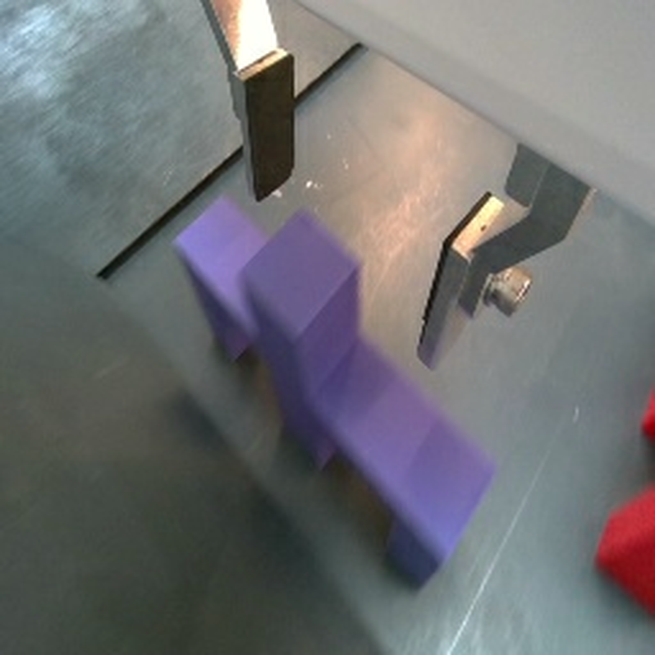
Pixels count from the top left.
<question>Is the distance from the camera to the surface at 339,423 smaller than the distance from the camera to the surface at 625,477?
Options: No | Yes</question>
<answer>Yes</answer>
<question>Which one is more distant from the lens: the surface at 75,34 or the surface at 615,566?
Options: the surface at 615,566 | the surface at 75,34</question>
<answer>the surface at 75,34</answer>
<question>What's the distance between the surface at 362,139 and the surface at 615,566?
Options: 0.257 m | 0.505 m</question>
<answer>0.257 m</answer>
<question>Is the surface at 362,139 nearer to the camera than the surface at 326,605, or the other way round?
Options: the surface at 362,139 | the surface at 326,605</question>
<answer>the surface at 326,605</answer>
